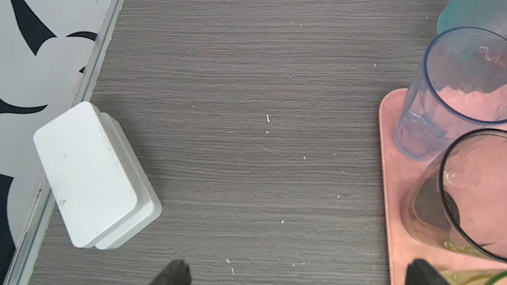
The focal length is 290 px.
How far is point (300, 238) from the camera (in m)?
0.318
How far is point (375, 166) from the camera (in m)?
0.345
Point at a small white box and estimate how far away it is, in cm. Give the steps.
Pixel: (95, 174)
Opposite edges: (60, 116), (126, 241)
Size in pixels = √((126 − 60)² + (241 − 116)²) = 141 px
Real size ≈ 14.8 cm
Depth = focal length × real size ÷ size in pixels = 290 × 14.8 ÷ 141 = 30.4 cm
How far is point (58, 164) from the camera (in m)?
0.300
